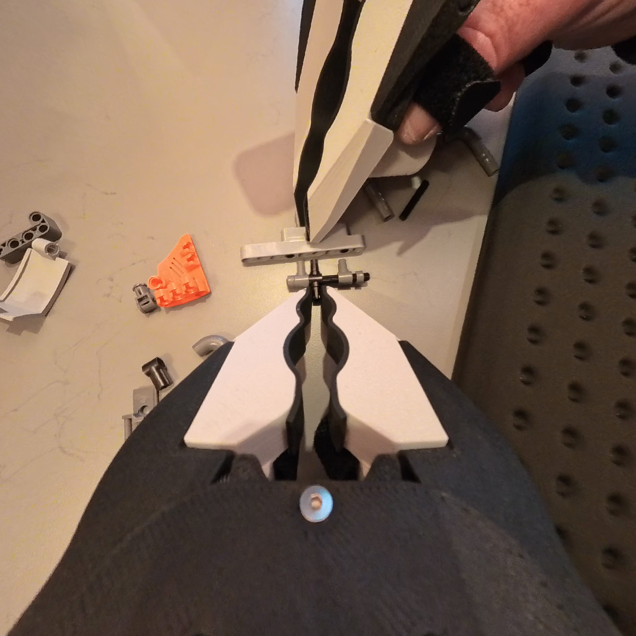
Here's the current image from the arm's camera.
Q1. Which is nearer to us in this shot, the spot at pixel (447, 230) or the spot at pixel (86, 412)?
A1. The spot at pixel (86, 412).

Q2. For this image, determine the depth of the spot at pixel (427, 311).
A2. 15.6 centimeters.

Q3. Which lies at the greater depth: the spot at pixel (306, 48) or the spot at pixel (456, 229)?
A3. The spot at pixel (456, 229).

